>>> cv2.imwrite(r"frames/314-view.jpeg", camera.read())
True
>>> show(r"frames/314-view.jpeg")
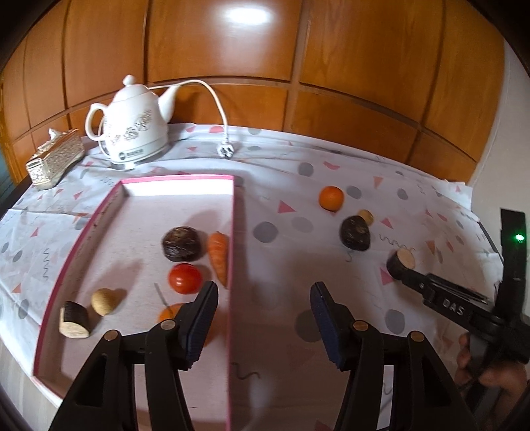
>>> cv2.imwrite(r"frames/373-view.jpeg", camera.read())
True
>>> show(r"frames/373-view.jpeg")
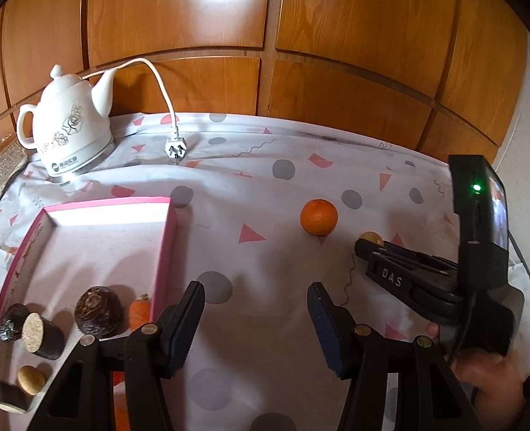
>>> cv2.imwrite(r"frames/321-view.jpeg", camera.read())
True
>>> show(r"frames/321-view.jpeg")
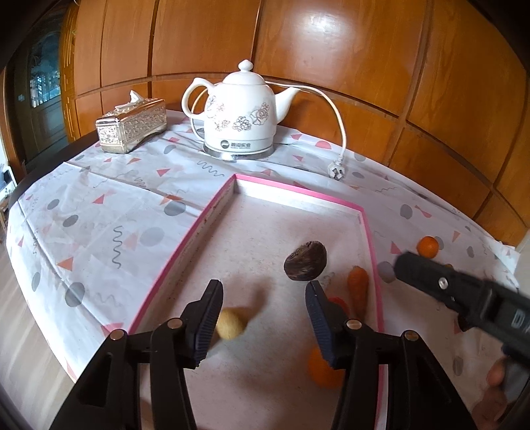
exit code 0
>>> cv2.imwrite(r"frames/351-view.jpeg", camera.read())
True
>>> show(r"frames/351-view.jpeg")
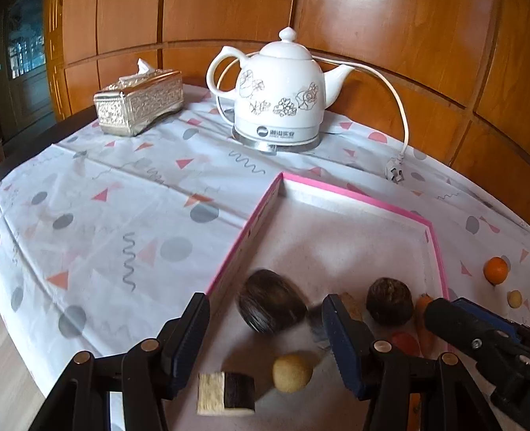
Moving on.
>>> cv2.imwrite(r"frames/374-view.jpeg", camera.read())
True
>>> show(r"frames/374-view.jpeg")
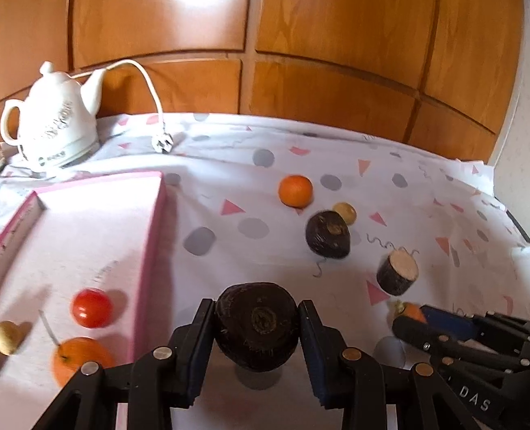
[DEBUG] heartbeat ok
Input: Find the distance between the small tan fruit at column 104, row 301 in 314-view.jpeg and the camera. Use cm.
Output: 13.3 centimeters
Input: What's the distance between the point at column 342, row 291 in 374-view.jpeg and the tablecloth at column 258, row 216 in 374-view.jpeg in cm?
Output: 11.5 centimeters
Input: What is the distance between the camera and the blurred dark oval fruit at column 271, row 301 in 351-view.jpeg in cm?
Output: 15.0 centimeters
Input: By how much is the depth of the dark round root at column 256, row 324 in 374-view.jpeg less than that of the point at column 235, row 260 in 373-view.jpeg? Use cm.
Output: 9.6 centimeters
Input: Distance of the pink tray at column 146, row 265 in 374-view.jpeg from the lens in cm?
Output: 16.2 centimeters
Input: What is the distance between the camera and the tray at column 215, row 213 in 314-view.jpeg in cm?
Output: 26.0 centimeters
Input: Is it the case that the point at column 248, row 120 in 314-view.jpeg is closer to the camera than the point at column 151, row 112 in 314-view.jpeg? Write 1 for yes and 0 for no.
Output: 0
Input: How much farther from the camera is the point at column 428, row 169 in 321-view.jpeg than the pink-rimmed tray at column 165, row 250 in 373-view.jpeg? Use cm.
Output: 22.0 centimeters
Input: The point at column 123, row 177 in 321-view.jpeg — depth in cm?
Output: 30.2 centimeters
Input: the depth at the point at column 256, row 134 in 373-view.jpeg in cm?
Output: 37.8 centimeters
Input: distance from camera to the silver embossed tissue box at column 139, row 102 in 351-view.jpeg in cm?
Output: 37.7 centimeters
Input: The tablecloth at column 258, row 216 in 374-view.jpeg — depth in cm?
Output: 26.3 centimeters
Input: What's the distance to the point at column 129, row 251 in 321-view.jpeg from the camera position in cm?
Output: 19.6 centimeters
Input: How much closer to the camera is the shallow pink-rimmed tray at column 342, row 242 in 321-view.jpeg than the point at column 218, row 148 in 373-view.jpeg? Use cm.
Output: 9.2 centimeters
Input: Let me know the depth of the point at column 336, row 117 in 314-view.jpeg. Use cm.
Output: 43.5 centimeters
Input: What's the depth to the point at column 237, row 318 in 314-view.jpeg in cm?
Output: 16.7 centimeters
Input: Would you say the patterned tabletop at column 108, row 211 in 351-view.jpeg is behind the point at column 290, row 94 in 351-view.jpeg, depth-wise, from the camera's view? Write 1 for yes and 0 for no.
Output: 0
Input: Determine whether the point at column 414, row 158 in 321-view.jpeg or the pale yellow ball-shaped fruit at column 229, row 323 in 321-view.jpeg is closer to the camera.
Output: the pale yellow ball-shaped fruit at column 229, row 323 in 321-view.jpeg
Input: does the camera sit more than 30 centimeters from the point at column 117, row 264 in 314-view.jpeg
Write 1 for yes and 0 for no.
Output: 0
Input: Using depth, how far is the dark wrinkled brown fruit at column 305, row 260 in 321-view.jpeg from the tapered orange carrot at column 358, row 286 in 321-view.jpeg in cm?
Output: 7.0 centimeters
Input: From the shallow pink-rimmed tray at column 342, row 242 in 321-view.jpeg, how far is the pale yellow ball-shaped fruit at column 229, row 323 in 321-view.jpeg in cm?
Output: 17.4 centimeters
